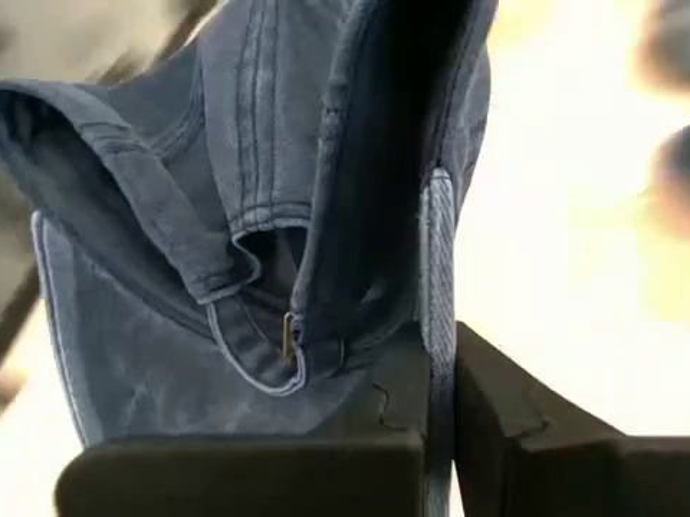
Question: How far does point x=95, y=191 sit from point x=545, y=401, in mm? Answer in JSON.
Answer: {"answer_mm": 159}

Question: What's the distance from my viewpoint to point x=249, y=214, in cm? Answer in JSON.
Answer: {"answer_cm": 14.8}

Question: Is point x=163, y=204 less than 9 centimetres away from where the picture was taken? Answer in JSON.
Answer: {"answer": false}

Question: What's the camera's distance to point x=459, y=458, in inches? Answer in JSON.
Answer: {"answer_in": 3.3}

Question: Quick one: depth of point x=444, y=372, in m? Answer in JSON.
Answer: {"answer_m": 0.086}

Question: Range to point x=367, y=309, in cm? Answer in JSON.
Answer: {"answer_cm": 13.1}

